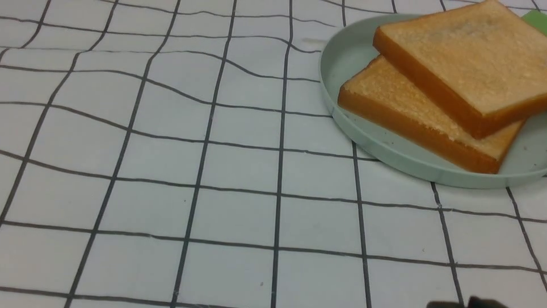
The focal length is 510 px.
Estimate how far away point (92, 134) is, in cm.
31.1
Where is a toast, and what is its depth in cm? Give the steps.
Location: (380, 95)
Endpoints: (350, 79), (507, 150)
Apparent span = √((507 - 350)² + (150 - 79)²) = 172 px
Physical span ≈ 11.1 cm
Depth = focal length × physical span / apparent span = 510 × 11.1 / 172 = 32.9 cm
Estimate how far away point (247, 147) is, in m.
0.325
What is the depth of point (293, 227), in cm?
28.6
